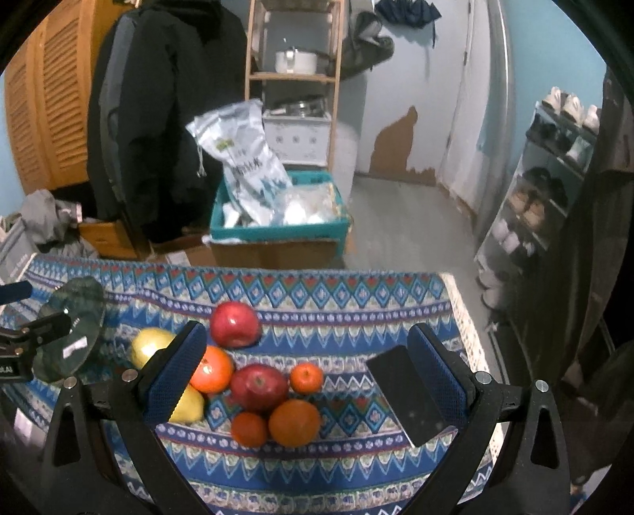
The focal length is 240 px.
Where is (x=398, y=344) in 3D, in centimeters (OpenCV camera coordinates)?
(14.6, 14.1, 35.2)

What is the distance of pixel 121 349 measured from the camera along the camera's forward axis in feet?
0.898

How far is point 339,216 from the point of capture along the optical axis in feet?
1.946

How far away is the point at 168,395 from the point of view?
6.8 centimetres

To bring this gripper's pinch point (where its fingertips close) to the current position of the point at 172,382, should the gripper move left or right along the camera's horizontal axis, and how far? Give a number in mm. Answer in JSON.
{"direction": "left", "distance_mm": 51}

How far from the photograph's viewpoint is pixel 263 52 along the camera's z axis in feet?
2.417

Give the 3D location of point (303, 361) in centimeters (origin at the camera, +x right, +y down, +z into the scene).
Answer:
(-0.5, 15.4, 33.5)

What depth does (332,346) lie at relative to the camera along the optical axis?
0.354 meters

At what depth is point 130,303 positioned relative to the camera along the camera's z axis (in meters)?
0.330

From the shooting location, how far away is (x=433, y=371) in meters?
0.078

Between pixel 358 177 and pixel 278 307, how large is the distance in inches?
58.02

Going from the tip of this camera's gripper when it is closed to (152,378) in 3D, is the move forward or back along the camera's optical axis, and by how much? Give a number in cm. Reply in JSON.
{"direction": "back", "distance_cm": 6.6}

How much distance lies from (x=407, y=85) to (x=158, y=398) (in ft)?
5.763

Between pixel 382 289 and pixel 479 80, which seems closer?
pixel 382 289

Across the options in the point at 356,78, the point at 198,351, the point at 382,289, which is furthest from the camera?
the point at 356,78

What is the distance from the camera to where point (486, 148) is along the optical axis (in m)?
1.151

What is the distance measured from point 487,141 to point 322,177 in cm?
126.7

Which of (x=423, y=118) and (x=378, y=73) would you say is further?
(x=423, y=118)

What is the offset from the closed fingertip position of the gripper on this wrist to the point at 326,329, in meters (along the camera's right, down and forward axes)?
(0.030, 0.078, 0.243)

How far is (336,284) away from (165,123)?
58.4 cm

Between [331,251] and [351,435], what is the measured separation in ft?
1.551

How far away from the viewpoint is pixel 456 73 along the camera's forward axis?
1067mm

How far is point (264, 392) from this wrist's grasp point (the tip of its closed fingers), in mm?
177

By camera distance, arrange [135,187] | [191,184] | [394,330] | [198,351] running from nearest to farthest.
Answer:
[198,351] → [394,330] → [135,187] → [191,184]

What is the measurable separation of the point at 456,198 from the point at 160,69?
1840 millimetres

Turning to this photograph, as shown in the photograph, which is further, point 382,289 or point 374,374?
point 382,289

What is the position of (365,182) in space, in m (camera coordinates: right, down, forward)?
(0.409, -0.509, 1.601)
